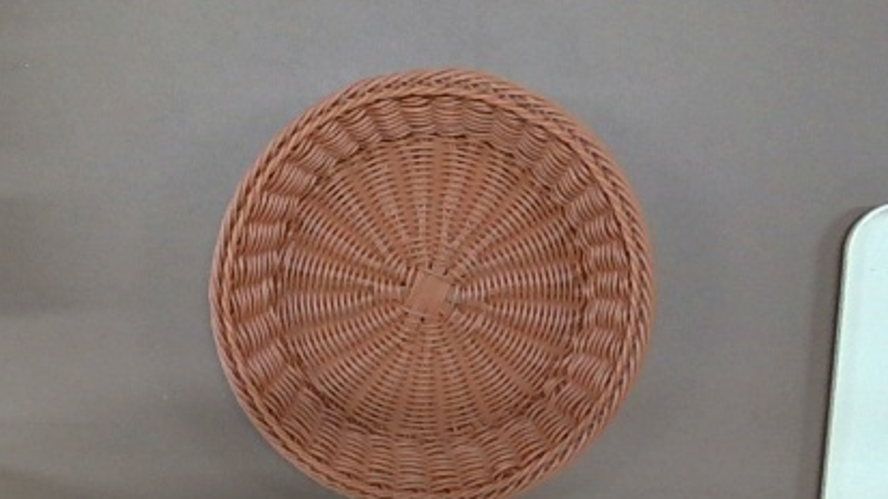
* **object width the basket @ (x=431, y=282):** 29.3 cm
